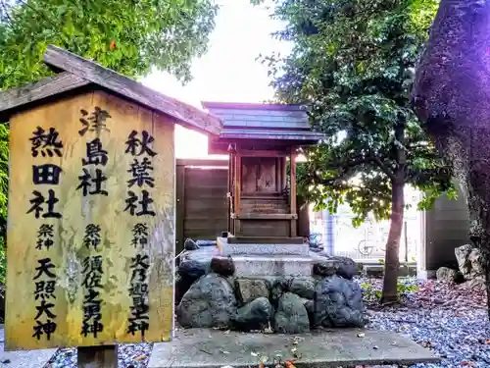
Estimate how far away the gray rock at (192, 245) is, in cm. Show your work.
Endpoints: (184, 246), (199, 246)
Real size ≈ 24.7 cm
Size in the image = 199 − 184 = 15 px
Focal length ≈ 400 px
Depth = focal length × real size ÷ size in the image = 400 × 24.7 ÷ 15 = 658.7 cm
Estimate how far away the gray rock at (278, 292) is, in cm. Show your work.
Endpoints: (287, 278), (271, 302)
Real size ≈ 34.3 cm
Size in the image = √((287 − 271)² + (302 − 278)²) = 29 px
Depth = focal length × real size ÷ size in the image = 400 × 34.3 ÷ 29 = 473.1 cm
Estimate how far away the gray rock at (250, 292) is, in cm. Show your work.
Endpoints: (236, 291), (269, 291)
Real size ≈ 38.8 cm
Size in the image = 269 − 236 = 33 px
Depth = focal length × real size ÷ size in the image = 400 × 38.8 ÷ 33 = 470.3 cm
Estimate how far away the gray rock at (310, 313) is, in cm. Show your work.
Endpoints: (305, 299), (312, 327)
Real size ≈ 32.9 cm
Size in the image = √((312 − 305)² + (327 − 299)²) = 29 px
Depth = focal length × real size ÷ size in the image = 400 × 32.9 ÷ 29 = 453.8 cm
